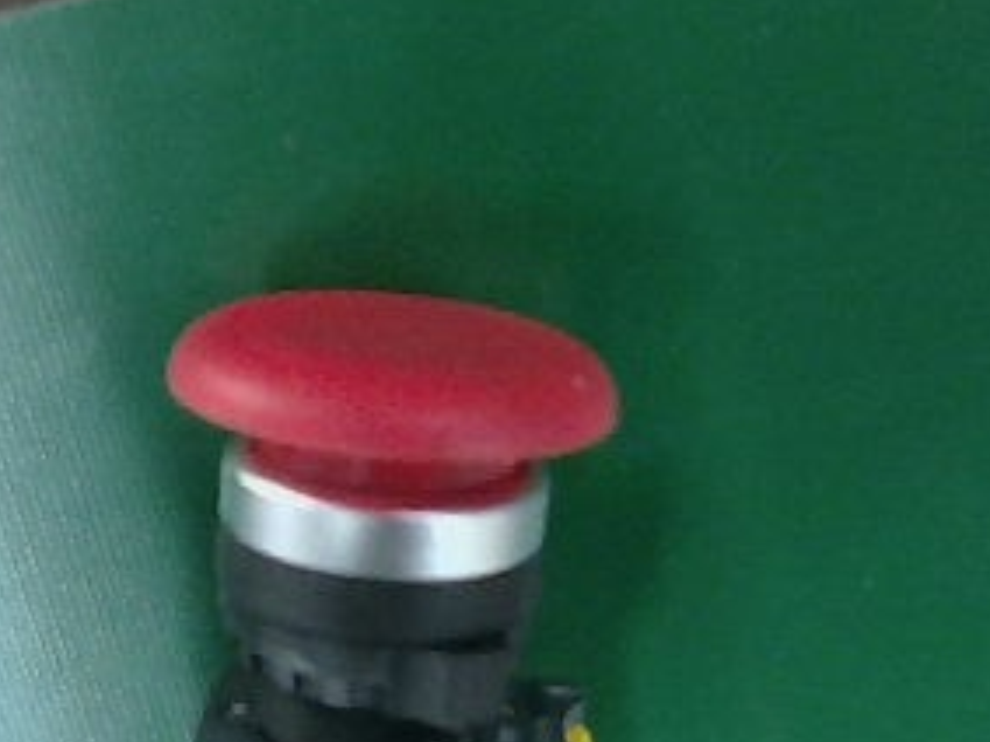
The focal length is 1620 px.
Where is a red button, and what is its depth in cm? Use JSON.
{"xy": [369, 397], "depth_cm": 13.6}
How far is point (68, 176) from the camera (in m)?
0.154
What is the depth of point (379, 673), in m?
0.142
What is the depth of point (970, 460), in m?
0.160
